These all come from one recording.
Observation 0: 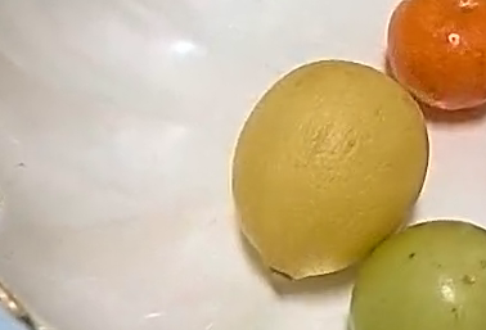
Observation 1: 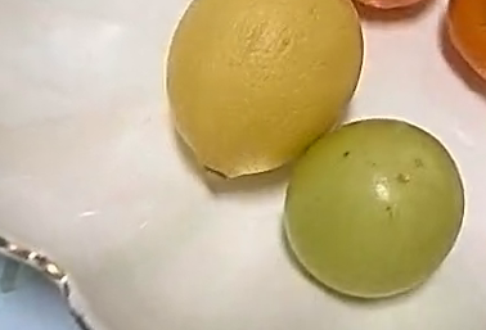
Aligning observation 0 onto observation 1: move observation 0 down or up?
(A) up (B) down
A
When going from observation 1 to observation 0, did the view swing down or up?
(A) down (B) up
B
